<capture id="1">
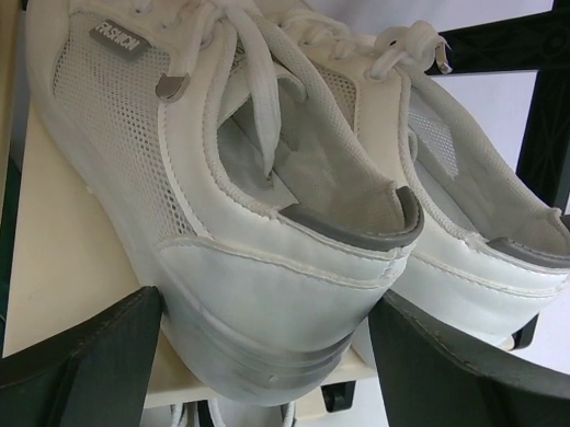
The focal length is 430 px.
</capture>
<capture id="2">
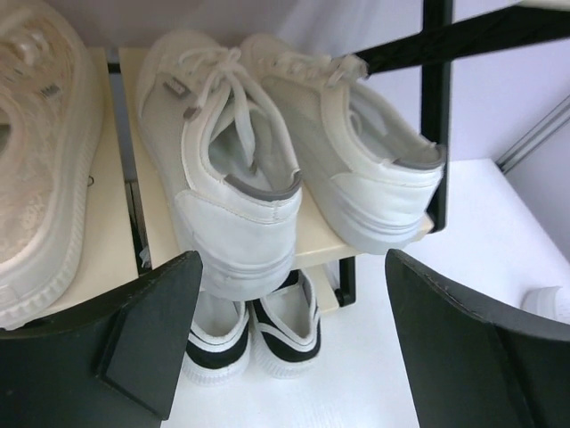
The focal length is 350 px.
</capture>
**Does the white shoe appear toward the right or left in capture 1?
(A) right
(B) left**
A

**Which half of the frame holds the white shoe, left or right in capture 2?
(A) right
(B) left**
B

